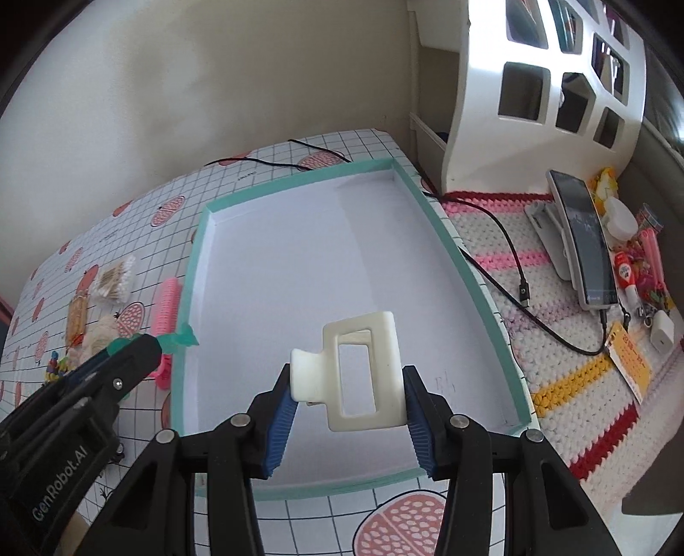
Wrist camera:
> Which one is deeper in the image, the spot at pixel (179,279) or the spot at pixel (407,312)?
spot at pixel (179,279)
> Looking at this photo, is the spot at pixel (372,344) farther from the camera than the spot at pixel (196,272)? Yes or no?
no
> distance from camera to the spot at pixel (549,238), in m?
0.238
